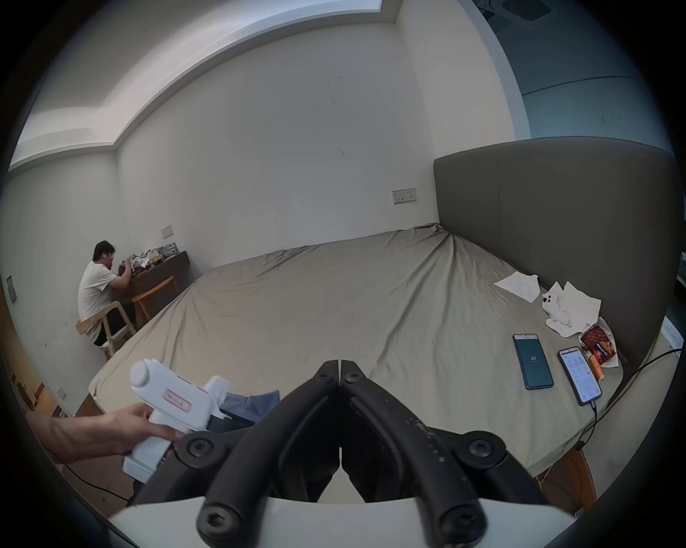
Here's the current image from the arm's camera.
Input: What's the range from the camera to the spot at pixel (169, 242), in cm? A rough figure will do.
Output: 154 cm, roughly.
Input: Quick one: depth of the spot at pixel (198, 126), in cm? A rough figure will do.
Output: The spot at pixel (198, 126) sits about 112 cm away.
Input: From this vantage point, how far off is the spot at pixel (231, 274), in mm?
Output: It's about 1313 mm away.
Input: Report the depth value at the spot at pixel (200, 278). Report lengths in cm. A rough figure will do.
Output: 141 cm or so.
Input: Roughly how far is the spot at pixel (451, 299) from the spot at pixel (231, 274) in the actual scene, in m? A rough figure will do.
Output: Estimated: 1.36 m.
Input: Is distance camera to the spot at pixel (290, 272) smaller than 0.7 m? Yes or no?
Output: no
